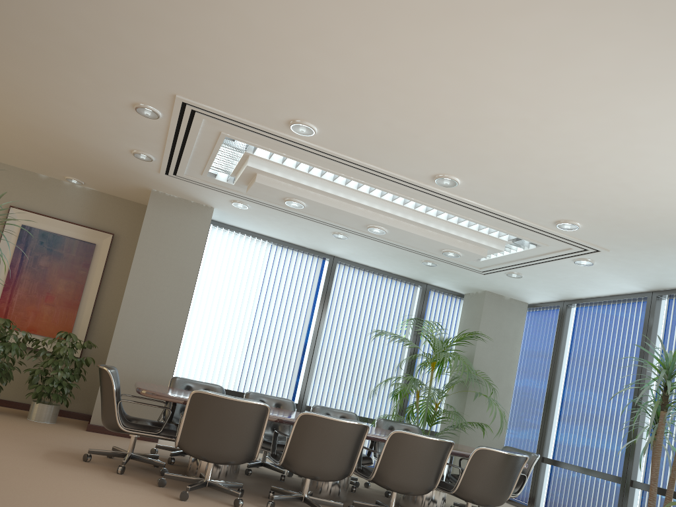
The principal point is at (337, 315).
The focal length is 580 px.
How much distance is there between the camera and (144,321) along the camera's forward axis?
716cm

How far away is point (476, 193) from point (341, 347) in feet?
13.6

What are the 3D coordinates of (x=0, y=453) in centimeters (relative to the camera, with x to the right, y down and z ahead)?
(-275, 113, 474)

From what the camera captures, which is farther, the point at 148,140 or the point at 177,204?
the point at 177,204

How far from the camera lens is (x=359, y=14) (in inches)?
123

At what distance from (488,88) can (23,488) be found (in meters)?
3.95

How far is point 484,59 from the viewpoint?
129 inches

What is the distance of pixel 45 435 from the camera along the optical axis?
19.7ft

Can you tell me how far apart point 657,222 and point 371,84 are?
2.88m

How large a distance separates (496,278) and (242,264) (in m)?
3.58

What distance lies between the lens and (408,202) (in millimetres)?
5960

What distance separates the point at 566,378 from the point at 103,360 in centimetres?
642

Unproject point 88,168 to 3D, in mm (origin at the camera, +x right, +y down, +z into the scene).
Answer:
(-2978, -1762, 6957)

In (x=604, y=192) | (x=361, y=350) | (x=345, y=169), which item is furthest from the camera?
(x=361, y=350)

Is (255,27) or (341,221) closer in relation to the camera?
(255,27)

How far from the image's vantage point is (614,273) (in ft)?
21.9

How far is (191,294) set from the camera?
7370mm

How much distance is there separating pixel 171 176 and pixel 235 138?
5.78 feet

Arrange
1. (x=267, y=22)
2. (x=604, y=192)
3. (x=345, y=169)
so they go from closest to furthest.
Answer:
(x=267, y=22)
(x=604, y=192)
(x=345, y=169)

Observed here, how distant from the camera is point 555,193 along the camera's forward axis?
4.86 metres

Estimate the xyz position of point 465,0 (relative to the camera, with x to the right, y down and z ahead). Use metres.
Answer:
(0.62, -1.54, 2.85)

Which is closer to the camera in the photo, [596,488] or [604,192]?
[604,192]

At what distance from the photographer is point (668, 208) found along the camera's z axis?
4.69 metres
